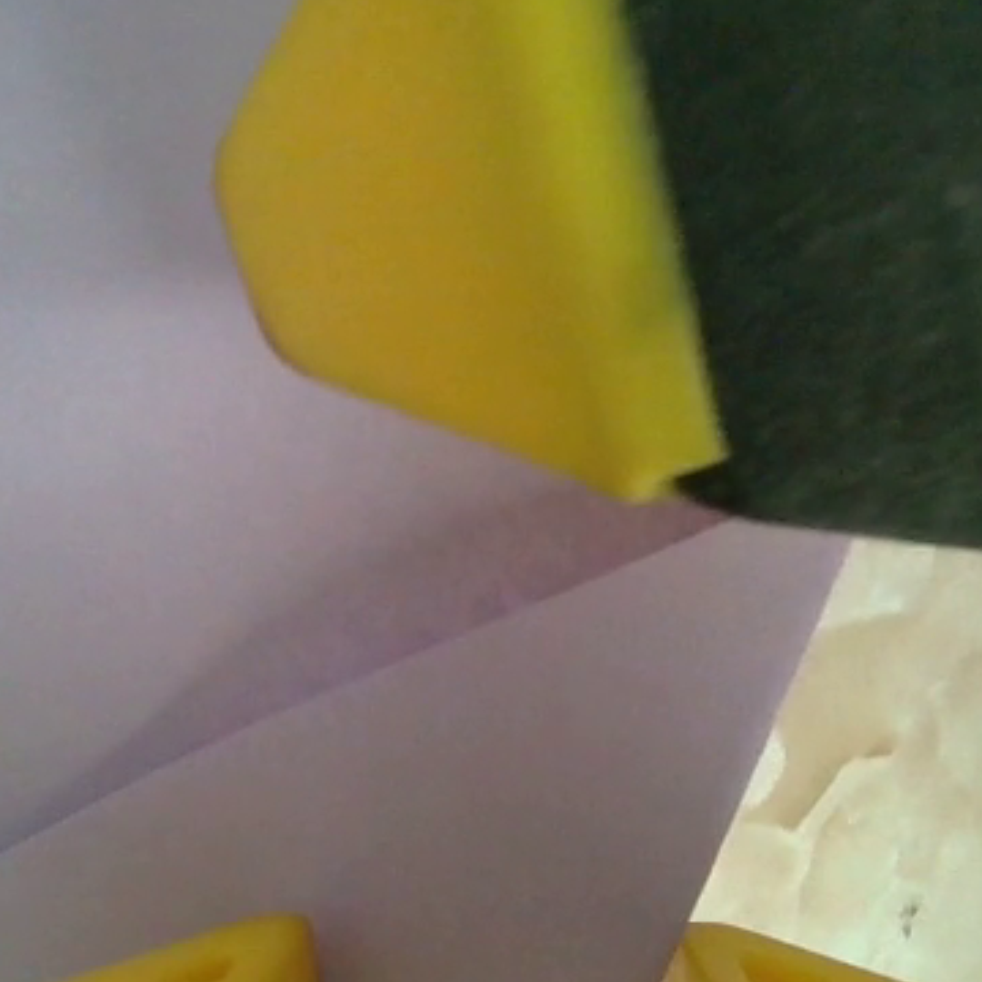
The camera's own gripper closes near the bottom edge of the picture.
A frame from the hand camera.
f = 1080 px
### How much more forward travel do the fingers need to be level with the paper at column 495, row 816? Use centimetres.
0.9

